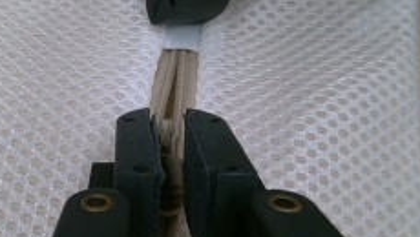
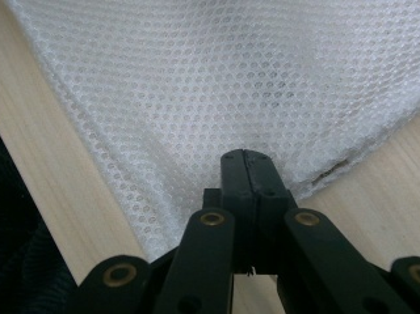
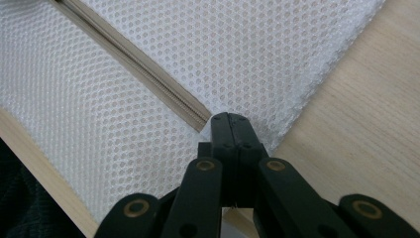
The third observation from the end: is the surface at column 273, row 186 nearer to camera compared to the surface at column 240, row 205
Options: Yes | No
No
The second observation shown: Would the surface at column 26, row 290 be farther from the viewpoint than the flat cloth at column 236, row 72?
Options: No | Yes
Yes
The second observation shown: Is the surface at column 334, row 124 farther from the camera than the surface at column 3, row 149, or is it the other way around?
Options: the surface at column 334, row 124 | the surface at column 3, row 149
the surface at column 3, row 149
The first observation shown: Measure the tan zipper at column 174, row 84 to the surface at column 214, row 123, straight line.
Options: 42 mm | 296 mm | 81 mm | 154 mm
42 mm
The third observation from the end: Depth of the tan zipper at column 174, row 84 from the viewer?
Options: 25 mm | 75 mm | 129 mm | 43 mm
129 mm
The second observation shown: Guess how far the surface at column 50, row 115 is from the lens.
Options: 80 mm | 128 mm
128 mm
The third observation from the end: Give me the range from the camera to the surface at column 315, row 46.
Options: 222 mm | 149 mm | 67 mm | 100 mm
149 mm
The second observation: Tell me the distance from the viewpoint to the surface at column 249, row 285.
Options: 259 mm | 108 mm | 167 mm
108 mm
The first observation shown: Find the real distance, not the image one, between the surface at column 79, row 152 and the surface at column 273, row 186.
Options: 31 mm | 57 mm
57 mm
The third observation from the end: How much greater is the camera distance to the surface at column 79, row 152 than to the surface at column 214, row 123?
22 mm
